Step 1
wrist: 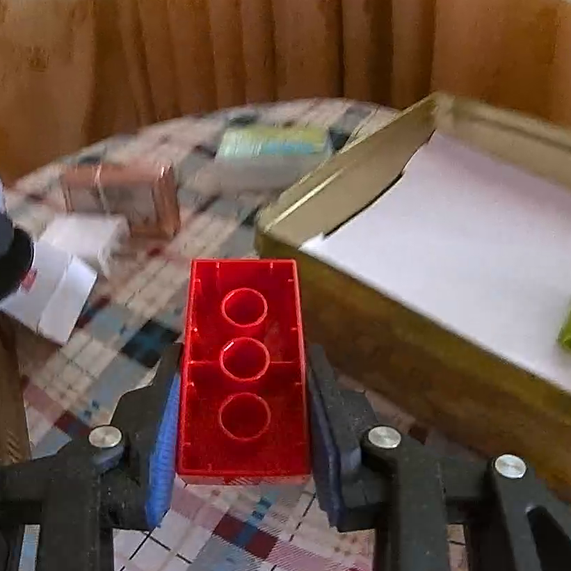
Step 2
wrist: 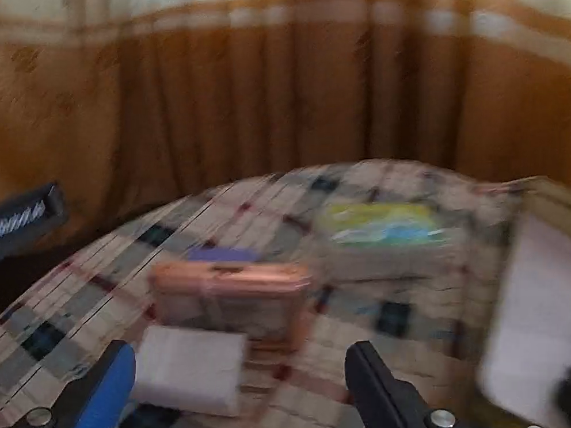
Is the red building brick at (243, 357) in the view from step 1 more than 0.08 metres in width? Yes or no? no
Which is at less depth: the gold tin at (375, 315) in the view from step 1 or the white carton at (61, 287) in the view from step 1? the gold tin
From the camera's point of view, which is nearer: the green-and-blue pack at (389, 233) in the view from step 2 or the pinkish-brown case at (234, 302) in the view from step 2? the pinkish-brown case
